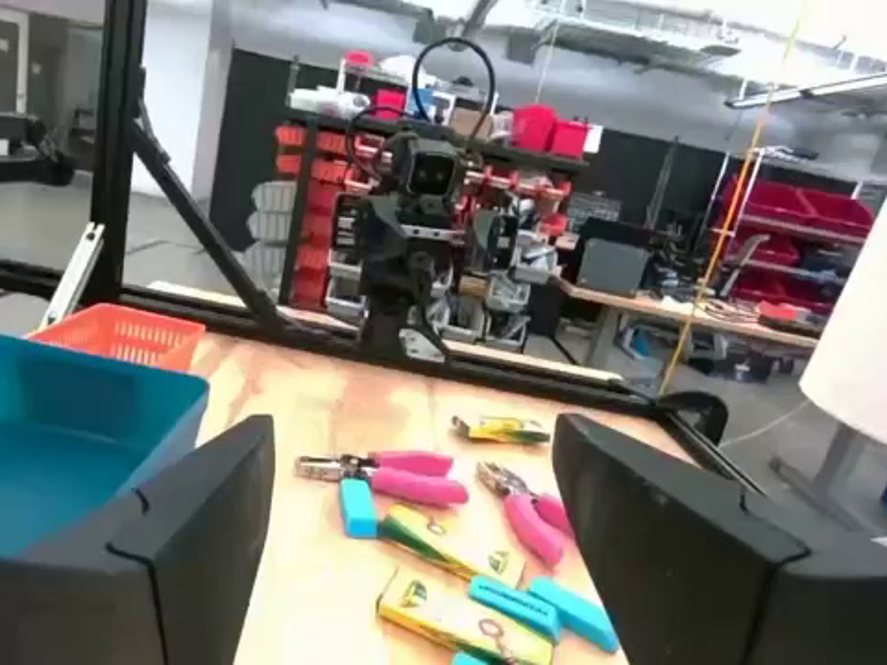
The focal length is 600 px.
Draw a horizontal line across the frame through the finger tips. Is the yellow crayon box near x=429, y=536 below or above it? below
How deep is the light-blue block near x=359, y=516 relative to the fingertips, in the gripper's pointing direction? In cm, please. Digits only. 25.2
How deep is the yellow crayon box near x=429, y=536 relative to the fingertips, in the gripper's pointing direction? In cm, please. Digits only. 23.6
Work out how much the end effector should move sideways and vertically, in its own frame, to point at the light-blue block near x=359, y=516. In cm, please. left: 0.9, then down: 21.0
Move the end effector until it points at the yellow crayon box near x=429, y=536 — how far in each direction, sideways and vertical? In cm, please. right: 3.9, then down: 21.4
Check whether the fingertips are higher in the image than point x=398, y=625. yes
